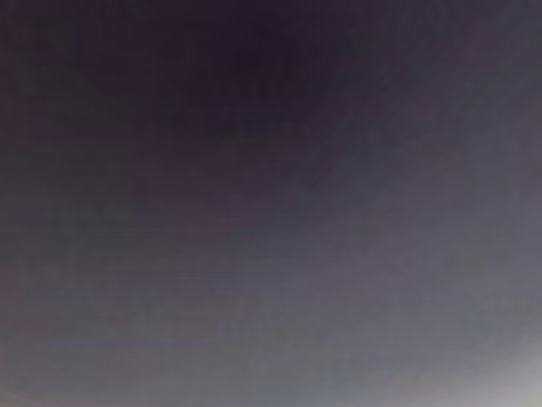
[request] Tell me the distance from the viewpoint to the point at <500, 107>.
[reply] approx. 6.1 centimetres
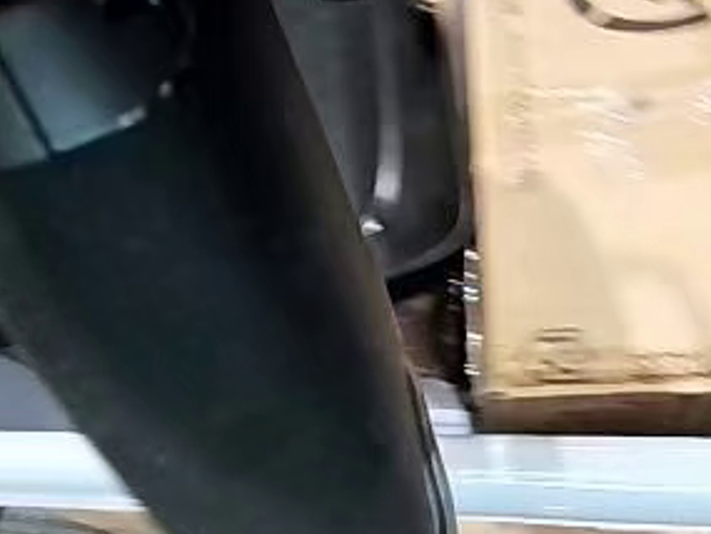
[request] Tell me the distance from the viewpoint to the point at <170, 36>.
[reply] approx. 5.6 centimetres
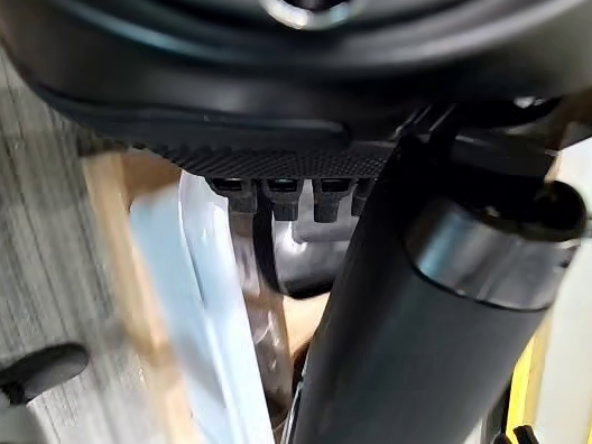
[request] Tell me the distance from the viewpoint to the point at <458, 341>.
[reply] approx. 6.0 centimetres
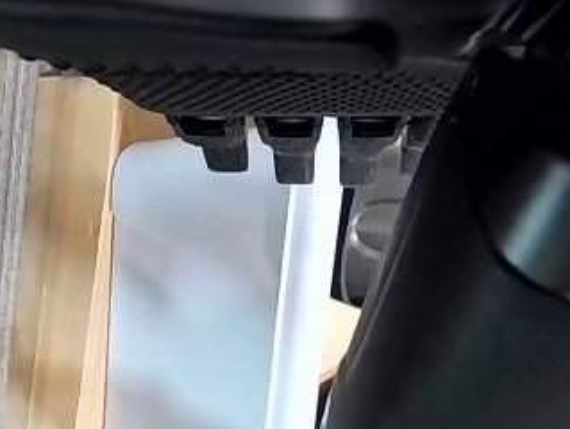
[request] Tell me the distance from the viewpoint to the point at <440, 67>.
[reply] approx. 6.8 centimetres
